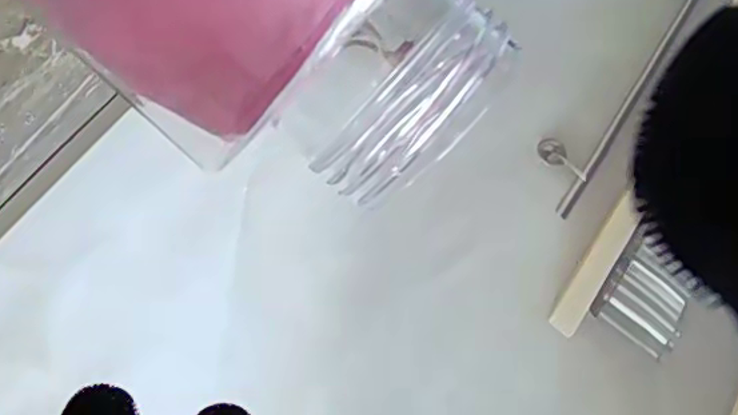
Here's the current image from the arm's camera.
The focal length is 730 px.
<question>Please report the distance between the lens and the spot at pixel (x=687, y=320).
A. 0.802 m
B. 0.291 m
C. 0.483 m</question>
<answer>A</answer>
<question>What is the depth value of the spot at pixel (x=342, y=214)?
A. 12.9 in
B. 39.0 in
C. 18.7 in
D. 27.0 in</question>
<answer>D</answer>
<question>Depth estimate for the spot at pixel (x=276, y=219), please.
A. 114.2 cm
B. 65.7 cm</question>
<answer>B</answer>
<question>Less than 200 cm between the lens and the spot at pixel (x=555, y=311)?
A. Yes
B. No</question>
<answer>A</answer>
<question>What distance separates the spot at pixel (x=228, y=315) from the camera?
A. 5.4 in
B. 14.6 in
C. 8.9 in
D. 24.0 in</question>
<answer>D</answer>
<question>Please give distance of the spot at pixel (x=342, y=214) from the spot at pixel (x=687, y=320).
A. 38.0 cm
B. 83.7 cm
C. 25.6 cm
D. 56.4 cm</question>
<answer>A</answer>
